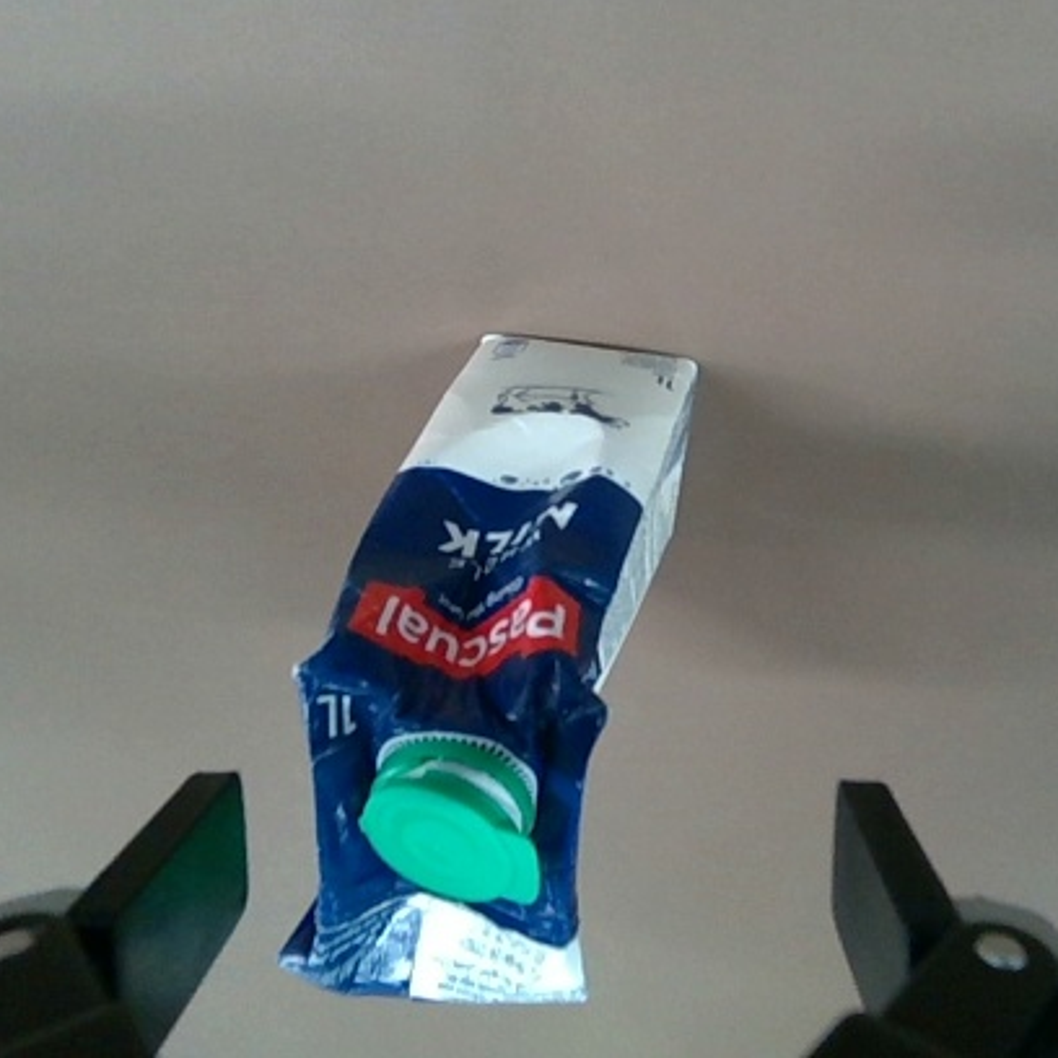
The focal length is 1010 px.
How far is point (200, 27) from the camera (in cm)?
32.1
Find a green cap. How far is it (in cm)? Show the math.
Pixel: (449, 805)
Edges: (364, 814), (533, 821)
Size in pixels = √((533 − 364)² + (821 − 814)²) = 169 px
Physical size ≈ 3.1 cm
Distance from the camera = focal length × physical size / size in pixels = 1010 × 3.1 / 169 = 18.5 cm
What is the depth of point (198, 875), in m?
0.13
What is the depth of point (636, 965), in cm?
46.9
